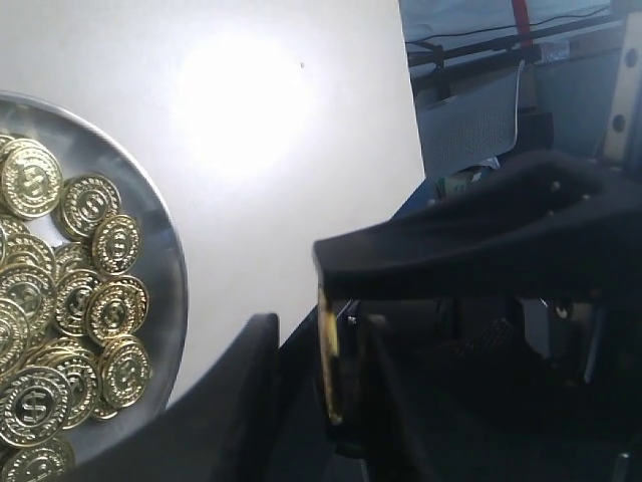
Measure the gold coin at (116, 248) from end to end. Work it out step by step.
Physical span ≈ 3.3 cm
Endpoints: (116, 216), (116, 274)
Span in the image = 274 − 216 = 58 px
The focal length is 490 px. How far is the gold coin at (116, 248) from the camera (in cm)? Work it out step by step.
Depth = focal length × physical span ÷ span in the image = 490 × 3.3 ÷ 58 = 27.9 cm
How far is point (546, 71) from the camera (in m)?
1.86
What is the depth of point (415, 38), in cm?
166.8
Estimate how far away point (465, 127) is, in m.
1.29
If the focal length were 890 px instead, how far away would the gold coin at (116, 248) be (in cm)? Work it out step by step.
Depth = focal length × physical span ÷ span in the image = 890 × 3.3 ÷ 58 = 50.6 cm
